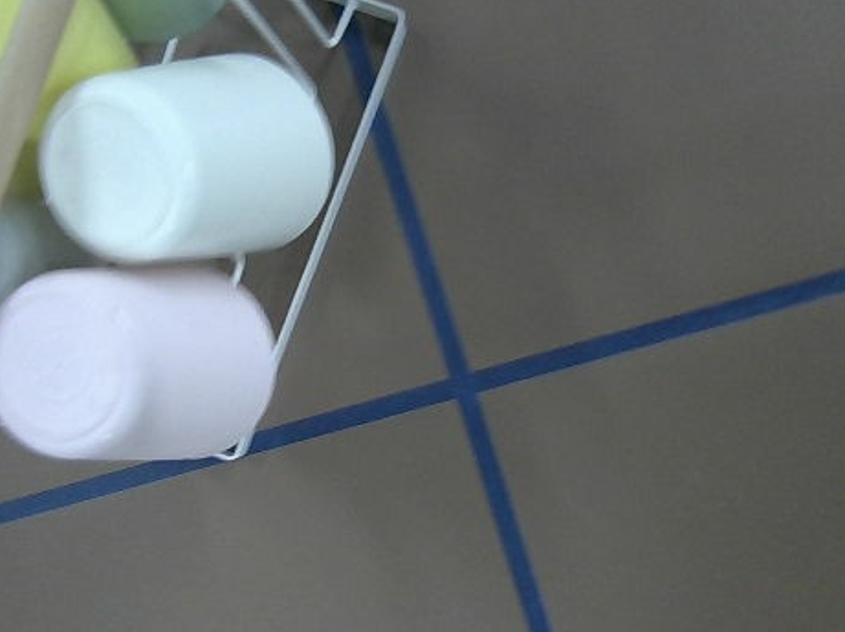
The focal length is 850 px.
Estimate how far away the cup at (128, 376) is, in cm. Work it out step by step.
True span ≈ 5.2 cm
Endpoints: (128, 270), (128, 458)
Span in the image = 458 - 270 = 188 px
Depth = focal length * true span / span in the image = 850 * 5.2 / 188 = 23.5 cm
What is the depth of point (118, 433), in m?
0.23
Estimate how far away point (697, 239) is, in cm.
36.4
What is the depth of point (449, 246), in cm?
38.0
